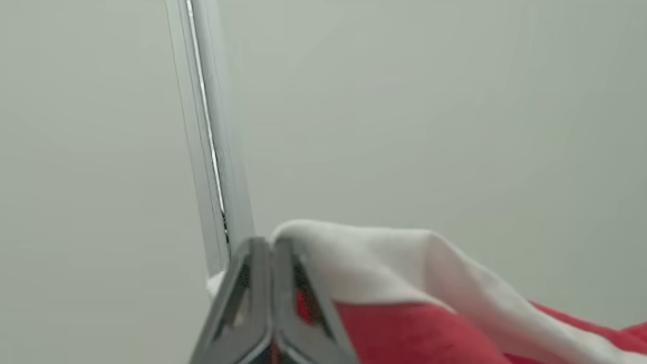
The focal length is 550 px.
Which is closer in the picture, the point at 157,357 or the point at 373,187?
the point at 157,357

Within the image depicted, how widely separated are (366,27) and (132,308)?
17.50 inches

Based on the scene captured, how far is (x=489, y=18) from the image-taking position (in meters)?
0.78

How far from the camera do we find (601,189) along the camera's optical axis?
83.1 centimetres

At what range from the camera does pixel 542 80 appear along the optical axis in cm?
81.6

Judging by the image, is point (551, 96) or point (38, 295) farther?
point (551, 96)

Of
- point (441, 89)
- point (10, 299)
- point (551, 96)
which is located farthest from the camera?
point (551, 96)

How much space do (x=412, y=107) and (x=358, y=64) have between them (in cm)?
9.1

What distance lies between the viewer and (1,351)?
0.50 metres

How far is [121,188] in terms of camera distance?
1.867ft

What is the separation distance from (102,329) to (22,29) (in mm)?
311

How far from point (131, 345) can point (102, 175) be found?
0.590ft

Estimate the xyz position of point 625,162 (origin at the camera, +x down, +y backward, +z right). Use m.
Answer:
(-0.028, -0.856, 0.456)

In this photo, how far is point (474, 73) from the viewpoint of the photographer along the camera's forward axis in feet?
2.53

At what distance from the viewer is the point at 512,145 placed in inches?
30.80

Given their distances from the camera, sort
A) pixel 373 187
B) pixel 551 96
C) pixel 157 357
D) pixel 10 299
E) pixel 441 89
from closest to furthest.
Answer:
pixel 10 299, pixel 157 357, pixel 373 187, pixel 441 89, pixel 551 96

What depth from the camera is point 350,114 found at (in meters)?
0.69

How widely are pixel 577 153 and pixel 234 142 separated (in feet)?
1.67

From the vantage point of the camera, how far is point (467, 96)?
2.512 ft

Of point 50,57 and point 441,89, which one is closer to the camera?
point 50,57

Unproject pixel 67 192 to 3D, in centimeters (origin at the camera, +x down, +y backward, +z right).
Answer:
(1.1, -54.5, -26.1)

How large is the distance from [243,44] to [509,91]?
0.38 meters

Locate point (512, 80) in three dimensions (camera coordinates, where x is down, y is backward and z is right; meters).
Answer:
(-0.140, -0.794, 0.265)
